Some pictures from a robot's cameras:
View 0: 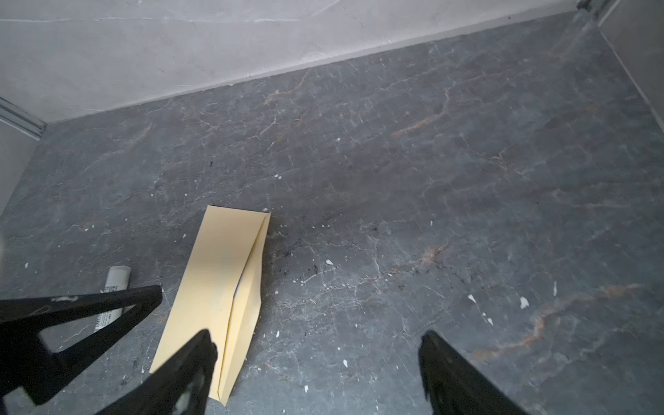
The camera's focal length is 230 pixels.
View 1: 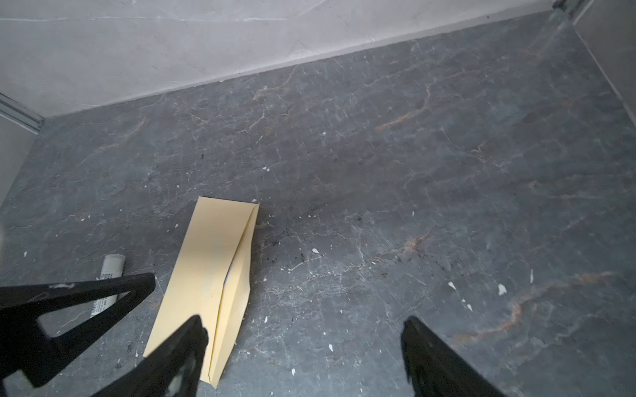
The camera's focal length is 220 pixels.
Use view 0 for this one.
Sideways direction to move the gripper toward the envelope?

Left

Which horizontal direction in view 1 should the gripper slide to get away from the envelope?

Right

